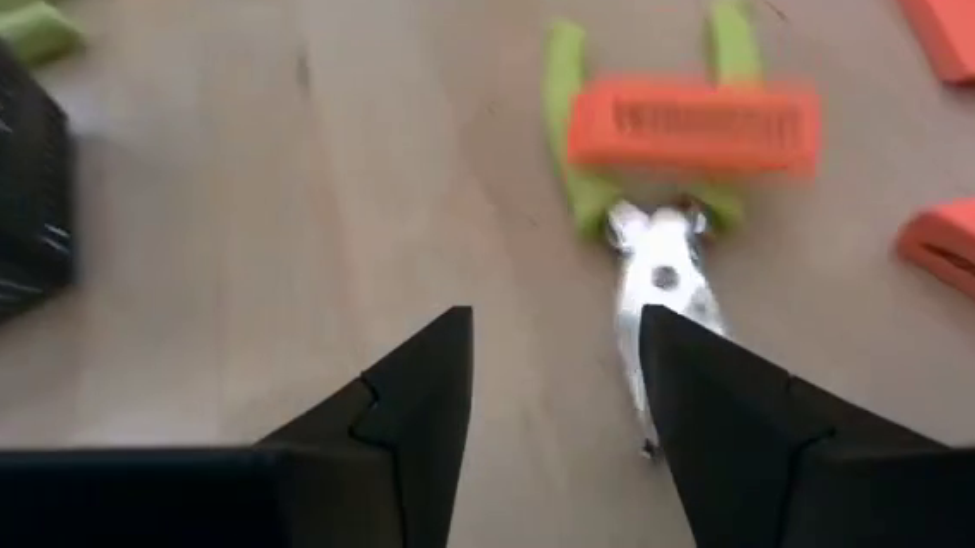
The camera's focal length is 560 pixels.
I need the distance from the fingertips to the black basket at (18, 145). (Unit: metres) About 0.199 m from the black basket.
